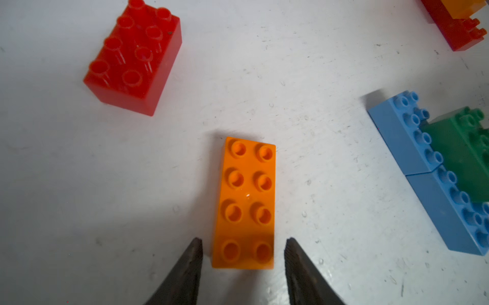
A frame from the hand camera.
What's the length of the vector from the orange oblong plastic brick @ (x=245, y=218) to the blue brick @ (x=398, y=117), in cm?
15.0 cm
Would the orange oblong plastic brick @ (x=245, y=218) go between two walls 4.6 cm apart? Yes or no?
yes
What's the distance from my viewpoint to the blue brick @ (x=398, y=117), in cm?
14.2 cm
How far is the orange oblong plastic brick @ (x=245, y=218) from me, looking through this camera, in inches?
3.5 in
